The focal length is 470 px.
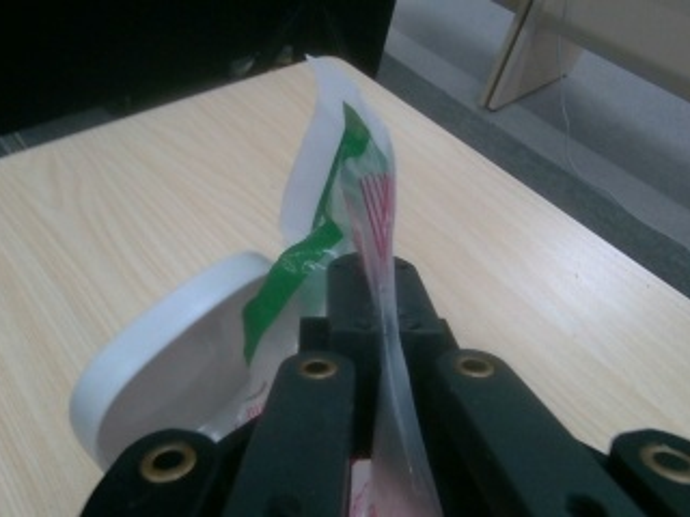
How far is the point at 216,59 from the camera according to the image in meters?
0.791

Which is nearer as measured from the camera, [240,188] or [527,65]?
[240,188]

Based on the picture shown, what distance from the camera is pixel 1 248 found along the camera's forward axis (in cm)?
32.4

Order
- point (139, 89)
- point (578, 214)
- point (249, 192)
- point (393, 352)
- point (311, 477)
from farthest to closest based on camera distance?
point (578, 214) → point (139, 89) → point (249, 192) → point (393, 352) → point (311, 477)

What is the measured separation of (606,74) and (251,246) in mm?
2314

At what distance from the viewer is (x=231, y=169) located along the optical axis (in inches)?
16.26

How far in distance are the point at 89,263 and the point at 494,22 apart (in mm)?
2137

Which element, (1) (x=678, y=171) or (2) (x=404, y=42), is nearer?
(1) (x=678, y=171)

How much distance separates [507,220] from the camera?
0.428 meters

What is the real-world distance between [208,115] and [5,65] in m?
0.313

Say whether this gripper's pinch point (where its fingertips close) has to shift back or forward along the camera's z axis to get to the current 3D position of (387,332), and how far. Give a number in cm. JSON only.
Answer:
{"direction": "back", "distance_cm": 3.0}

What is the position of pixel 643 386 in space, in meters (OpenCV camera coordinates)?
(0.210, 0.091, 0.339)

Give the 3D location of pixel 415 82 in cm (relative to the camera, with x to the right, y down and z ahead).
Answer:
(27.6, -69.9, 187.9)

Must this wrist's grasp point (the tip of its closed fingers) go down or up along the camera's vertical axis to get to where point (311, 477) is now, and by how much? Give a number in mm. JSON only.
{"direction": "down", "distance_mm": 17}

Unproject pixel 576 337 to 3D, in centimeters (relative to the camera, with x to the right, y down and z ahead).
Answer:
(17.2, 5.9, 35.7)

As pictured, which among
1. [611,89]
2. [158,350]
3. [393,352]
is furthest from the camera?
[611,89]

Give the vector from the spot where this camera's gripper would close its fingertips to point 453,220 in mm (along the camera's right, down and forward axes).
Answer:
(91, -40, 304)

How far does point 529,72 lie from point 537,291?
1.664m

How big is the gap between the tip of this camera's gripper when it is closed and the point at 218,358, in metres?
0.049

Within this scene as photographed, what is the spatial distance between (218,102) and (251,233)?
180 millimetres

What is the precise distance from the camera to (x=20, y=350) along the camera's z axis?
0.281 metres

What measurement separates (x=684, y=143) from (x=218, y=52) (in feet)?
6.193

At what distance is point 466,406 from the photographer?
62 millimetres

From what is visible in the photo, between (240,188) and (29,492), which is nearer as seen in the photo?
(29,492)

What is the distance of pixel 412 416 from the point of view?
0.074 meters

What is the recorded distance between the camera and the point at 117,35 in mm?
633

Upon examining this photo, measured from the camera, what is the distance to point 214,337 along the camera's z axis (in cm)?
12.9
